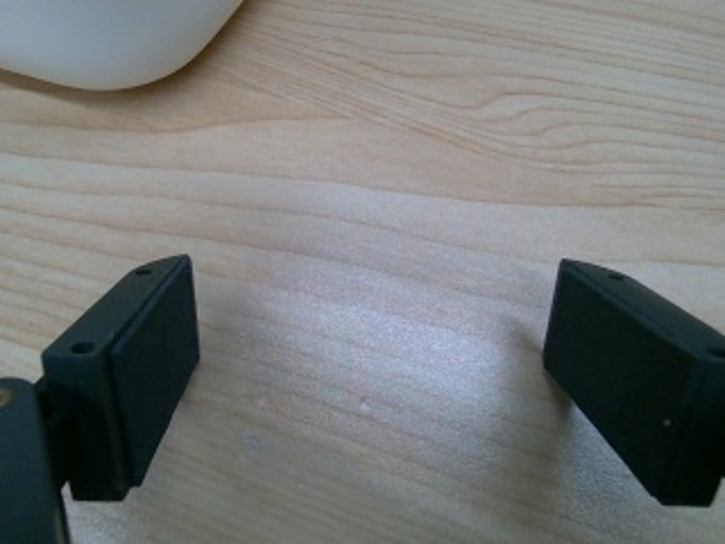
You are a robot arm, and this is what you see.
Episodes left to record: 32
[request] How far into the scene is the table located at (485, 137), counting from the camera? Answer in centimetres.
[reply] 13.9 cm
[request] More than 17 cm between the camera and the spot at (485, 189)?
[reply] no
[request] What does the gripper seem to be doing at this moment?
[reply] Hovering open, holding nothing
[request] is the spot at (712, 30) more distant from the lens than the spot at (57, 413)
[reply] yes
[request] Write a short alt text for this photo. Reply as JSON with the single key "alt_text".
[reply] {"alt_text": "Two black gripper fingers held open above a pale wood-grain surface, with part of a smooth white object at the top left."}
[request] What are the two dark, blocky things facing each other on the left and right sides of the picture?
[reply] They are the fingers of a gripper.
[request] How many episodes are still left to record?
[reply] There are 32 episodes left to record.
